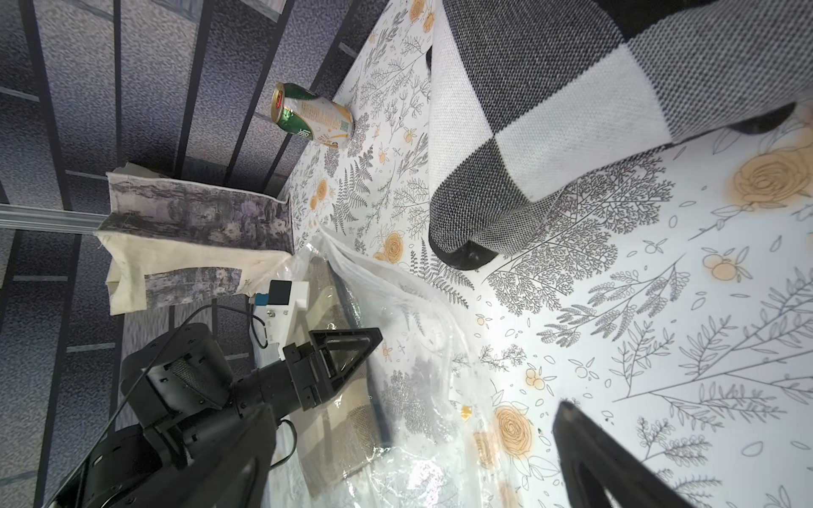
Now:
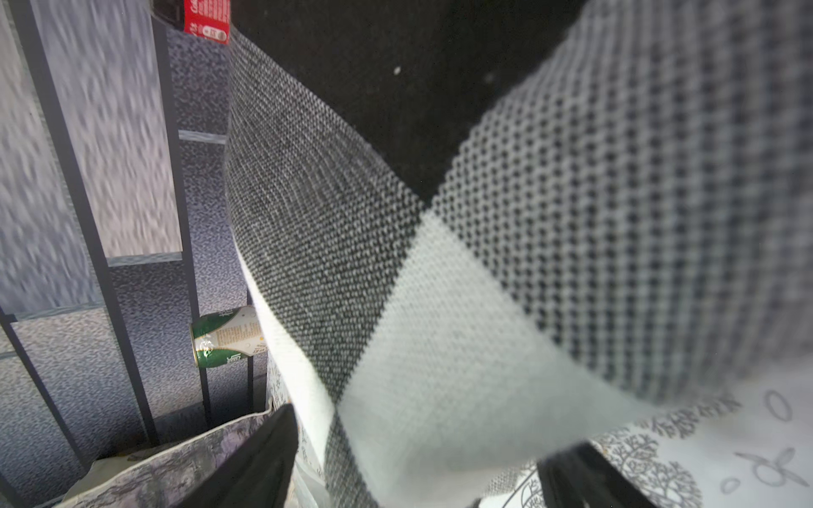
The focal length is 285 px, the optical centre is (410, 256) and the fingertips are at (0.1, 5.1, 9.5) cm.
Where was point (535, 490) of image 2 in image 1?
[525, 259]
